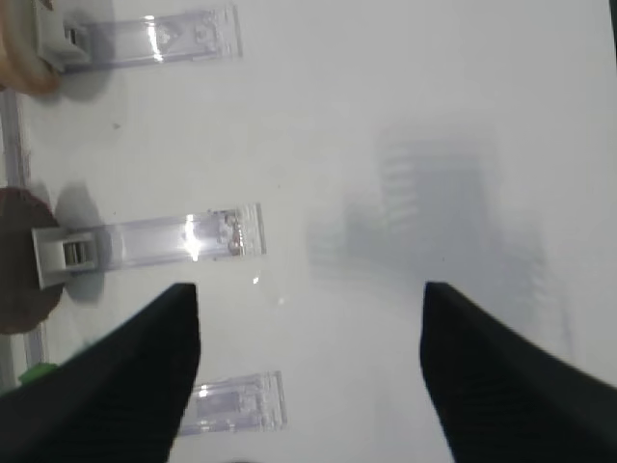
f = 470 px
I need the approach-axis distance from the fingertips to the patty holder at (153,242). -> 210 mm
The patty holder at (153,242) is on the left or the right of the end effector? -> left
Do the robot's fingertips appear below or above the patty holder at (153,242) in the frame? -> below
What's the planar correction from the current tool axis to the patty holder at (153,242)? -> left: 114 mm and down: 77 mm
